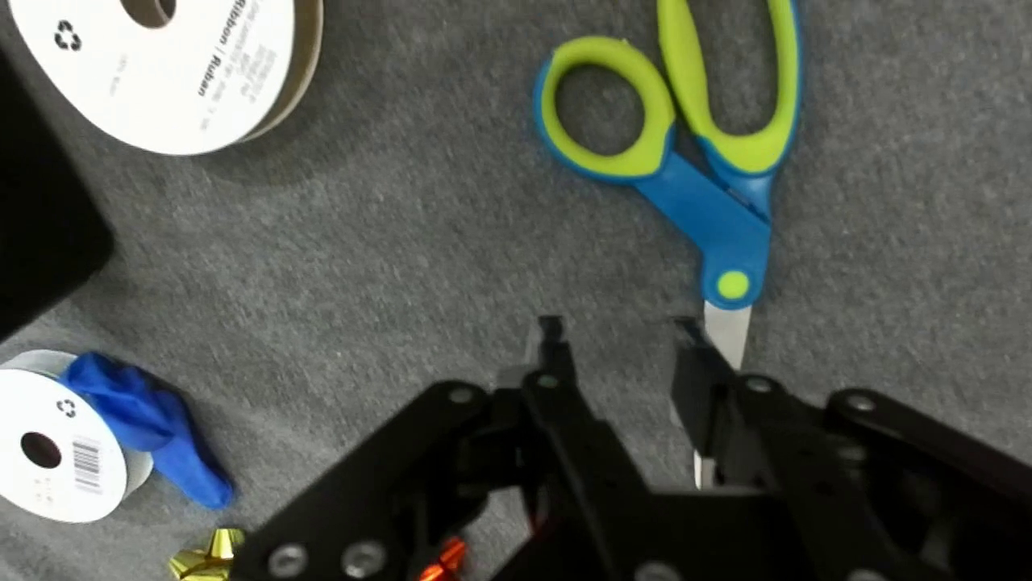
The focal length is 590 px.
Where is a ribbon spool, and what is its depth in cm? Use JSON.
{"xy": [184, 73], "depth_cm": 19.9}
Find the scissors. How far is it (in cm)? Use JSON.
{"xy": [714, 204], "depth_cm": 19.9}
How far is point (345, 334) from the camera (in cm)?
25.0
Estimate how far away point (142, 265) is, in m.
0.253
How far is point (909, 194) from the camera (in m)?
0.197
